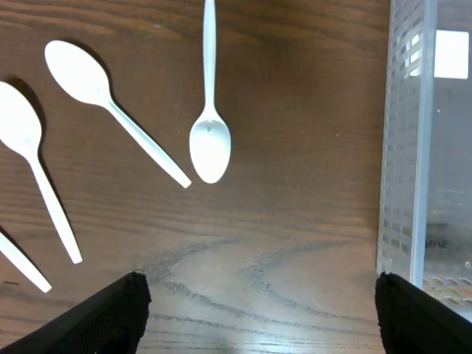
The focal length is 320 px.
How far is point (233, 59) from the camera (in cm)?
29.5
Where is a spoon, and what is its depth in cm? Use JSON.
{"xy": [78, 73], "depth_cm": 28.2}
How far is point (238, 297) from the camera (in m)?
0.297
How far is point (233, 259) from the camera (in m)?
0.296
